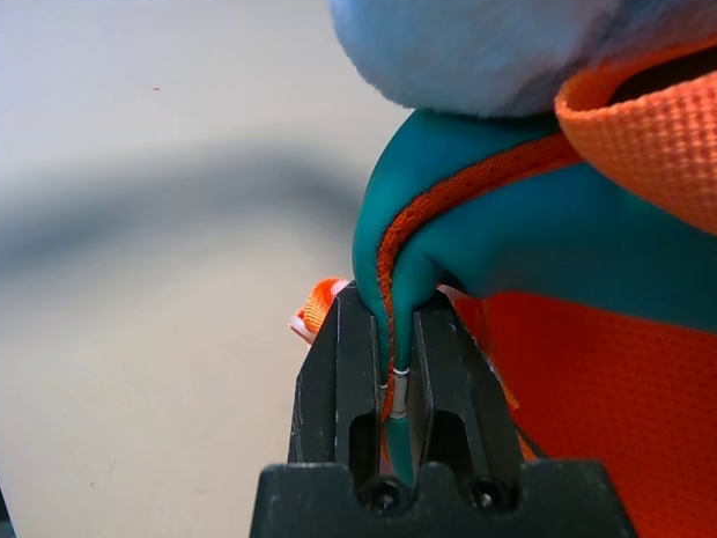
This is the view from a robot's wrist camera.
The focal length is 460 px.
depth check: the surface at (622, 263) beyond the surface at (207, 406)?
Answer:
No.
i need the depth for the surface at (457, 241)
Use m. Just the number.
Answer:
0.097
Figure out the depth difference between the surface at (251, 448) and the closer surface at (385, 247)
Use m. Just the number.
Answer:
0.138
Depth check: which is nearer the camera, the surface at (371, 428) or the surface at (27, 427)?
Answer:
surface at (371, 428)
